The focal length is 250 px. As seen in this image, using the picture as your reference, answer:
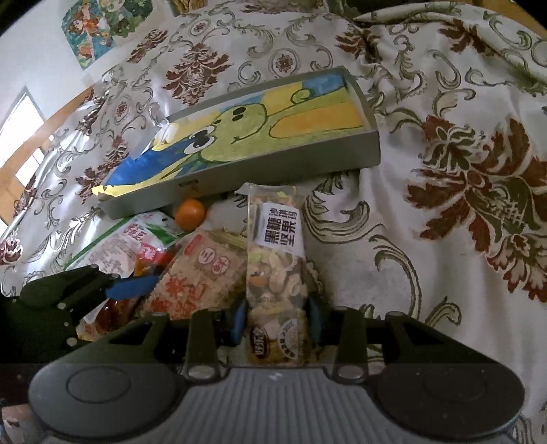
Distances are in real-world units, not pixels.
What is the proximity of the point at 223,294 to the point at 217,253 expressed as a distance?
1.52 inches

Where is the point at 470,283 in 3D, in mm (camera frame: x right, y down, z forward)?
(111, 27, 113)

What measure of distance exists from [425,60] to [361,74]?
0.14m

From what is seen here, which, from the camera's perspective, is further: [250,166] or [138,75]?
[138,75]

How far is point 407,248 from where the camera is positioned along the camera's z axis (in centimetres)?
15.7

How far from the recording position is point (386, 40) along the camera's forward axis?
0.35 m

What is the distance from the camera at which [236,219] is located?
22.0cm

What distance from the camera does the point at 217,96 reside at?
0.43 m

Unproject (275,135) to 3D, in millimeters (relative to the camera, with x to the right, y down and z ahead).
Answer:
(-2, -127, 301)

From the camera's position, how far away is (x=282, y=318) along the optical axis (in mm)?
120

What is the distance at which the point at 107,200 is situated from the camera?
284mm

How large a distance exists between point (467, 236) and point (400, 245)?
0.05 m

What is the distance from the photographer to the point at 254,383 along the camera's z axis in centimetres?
5.2

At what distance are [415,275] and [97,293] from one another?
0.23m

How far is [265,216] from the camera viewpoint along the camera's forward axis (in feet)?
0.49

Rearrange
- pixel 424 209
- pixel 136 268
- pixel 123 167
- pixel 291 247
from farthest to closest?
pixel 123 167, pixel 136 268, pixel 424 209, pixel 291 247

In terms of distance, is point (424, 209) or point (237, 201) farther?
point (237, 201)

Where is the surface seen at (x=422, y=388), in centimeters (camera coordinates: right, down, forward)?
(3.4, 3.5, 4.4)

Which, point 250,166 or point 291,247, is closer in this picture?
point 291,247

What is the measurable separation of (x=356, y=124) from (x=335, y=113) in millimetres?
48

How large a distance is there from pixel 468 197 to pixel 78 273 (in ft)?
1.04

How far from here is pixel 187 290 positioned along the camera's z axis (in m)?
0.19

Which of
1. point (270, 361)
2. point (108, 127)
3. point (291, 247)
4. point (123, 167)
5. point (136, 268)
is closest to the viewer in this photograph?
point (270, 361)
